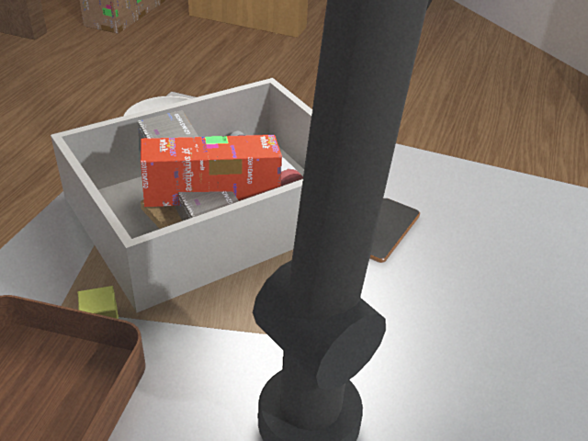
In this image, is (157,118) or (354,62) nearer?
(354,62)

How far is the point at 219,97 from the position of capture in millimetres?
1141

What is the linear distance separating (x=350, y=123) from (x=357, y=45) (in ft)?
0.202

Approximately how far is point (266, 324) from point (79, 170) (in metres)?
0.441

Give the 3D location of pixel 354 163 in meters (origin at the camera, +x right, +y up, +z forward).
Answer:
(0.048, 0.045, 0.517)

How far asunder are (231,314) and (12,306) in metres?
0.282

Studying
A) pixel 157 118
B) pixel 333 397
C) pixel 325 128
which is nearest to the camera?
pixel 325 128

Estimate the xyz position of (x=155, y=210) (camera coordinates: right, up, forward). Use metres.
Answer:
(-0.204, 0.014, 0.977)

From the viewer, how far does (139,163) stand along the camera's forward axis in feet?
3.699

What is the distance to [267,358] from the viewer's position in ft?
2.811

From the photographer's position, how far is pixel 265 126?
1237mm

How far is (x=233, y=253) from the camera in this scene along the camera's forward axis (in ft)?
3.117

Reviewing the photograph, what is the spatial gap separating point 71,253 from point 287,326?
48.6cm

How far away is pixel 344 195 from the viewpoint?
53.7 cm

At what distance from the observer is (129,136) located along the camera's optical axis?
108.5 centimetres

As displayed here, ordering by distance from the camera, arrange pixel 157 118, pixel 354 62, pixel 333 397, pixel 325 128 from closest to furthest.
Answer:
pixel 354 62
pixel 325 128
pixel 333 397
pixel 157 118

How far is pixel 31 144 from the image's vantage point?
2.445m

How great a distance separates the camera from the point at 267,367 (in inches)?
33.33

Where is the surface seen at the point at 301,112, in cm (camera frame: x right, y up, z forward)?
(1.4, 18.5, 112.4)

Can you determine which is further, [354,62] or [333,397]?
[333,397]

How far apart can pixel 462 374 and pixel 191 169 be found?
1.517 feet

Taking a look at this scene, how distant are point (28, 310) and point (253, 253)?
12.27 inches
